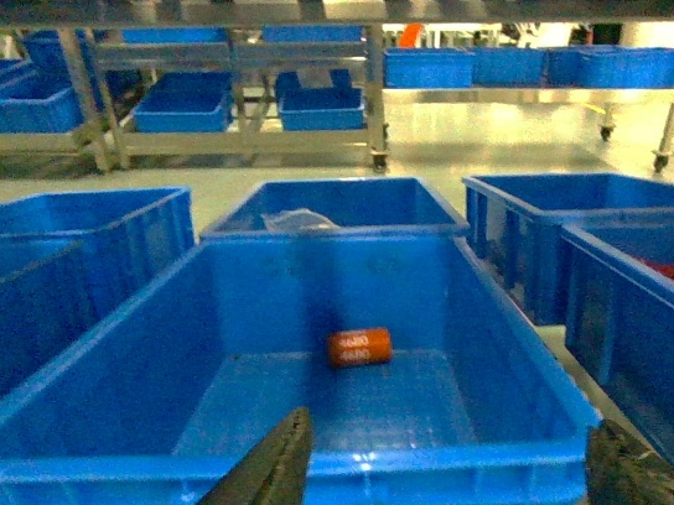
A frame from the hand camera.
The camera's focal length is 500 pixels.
Input: How far apart are the jaw tips and the blue crate at pixel (446, 433)? (in mm)
Output: 435 mm
